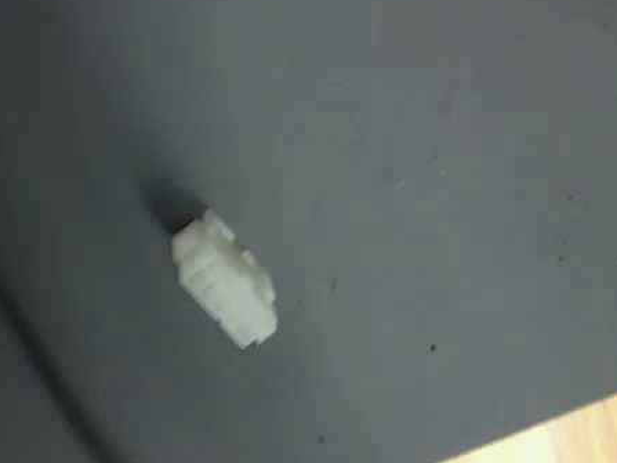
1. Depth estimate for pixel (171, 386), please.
That's 0.216m.
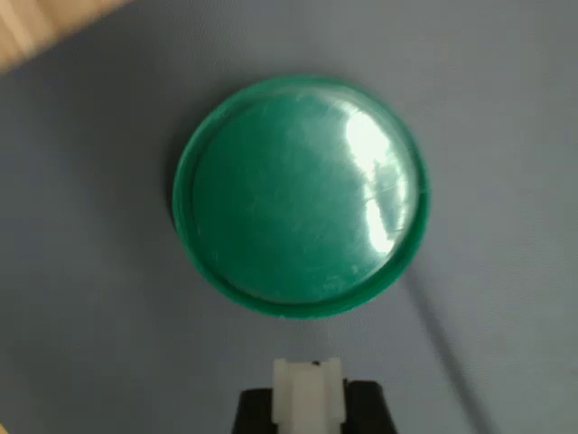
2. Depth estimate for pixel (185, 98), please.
That's 0.185m.
